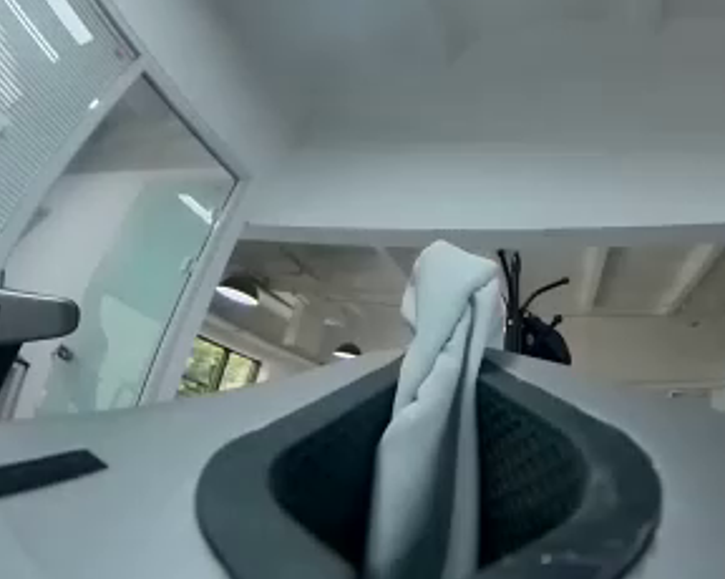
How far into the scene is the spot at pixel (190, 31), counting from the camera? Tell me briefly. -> The camera is separated from the spot at pixel (190, 31) by 71 inches.
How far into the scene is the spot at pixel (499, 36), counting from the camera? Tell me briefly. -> The camera is separated from the spot at pixel (499, 36) by 87 inches.
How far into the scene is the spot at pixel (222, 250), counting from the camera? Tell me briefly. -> The camera is separated from the spot at pixel (222, 250) by 89 inches.
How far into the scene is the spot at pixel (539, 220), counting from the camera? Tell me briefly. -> The camera is separated from the spot at pixel (539, 220) by 65 inches.
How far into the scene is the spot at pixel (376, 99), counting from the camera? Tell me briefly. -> The camera is separated from the spot at pixel (376, 99) by 97 inches.
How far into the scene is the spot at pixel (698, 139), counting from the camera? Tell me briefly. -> The camera is separated from the spot at pixel (698, 139) by 55 inches.
